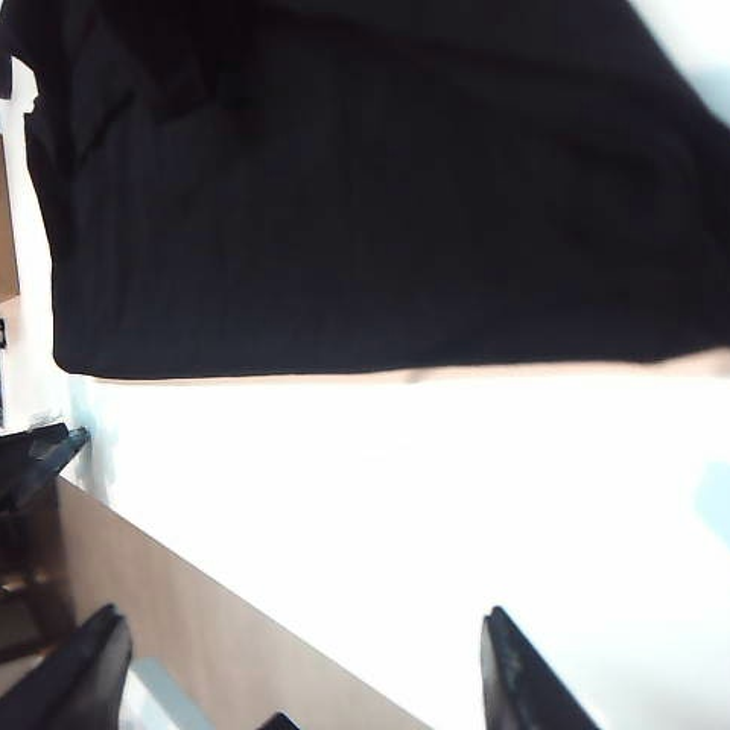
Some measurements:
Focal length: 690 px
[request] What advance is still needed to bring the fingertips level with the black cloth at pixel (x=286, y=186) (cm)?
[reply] The black cloth at pixel (x=286, y=186): 16.1 centimeters.
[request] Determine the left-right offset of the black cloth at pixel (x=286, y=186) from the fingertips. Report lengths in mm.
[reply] I'd say 22 millimeters to the left.
